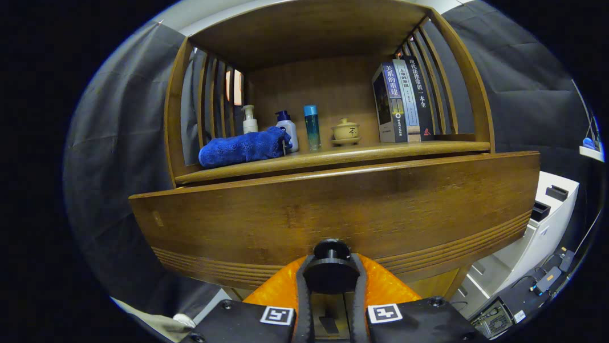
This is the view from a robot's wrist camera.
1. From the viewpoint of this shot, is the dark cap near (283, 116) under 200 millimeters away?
No
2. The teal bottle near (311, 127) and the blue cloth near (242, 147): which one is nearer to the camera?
The blue cloth
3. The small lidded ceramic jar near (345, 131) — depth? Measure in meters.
0.480 meters
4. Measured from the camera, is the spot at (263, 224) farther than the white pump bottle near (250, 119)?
No
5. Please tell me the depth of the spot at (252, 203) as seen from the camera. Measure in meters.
0.154 meters
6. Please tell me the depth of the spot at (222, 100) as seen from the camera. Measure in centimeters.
45.0 centimeters
